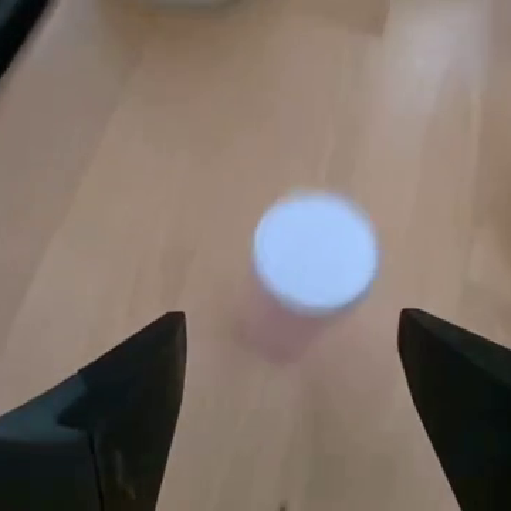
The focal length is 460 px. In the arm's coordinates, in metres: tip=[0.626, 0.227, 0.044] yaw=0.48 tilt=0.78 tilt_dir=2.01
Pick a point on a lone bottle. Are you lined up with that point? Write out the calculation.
Lone bottle: pixel (314, 263)
Spot straight below the gripper: (300, 333)
Gap right in the picture ≈ -0.001 m
Gap up in the picture ≈ 0.006 m
Picture right, in the arm's axes = (cos(yaw), sin(yaw)) = (cos(0.48), sin(0.48)) = (0.887, 0.462)
Picture up, in the arm's axes = (-sin(yaw), cos(yaw)) = (-0.462, 0.887)
Move = gap right × picture right + gap up × picture up = -0.001 × (0.887, 0.462) + 0.006 × (-0.462, 0.887) = (-0.004, 0.005) m
Goal = tip + move = (0.626, 0.227) + (-0.004, 0.005) = (0.622, 0.232) m
Length of the move = √((-0.004)² + 0.005²) = 0.006 m
Lined up (within 0.02 m)? 0.006 < 0.02, so yes
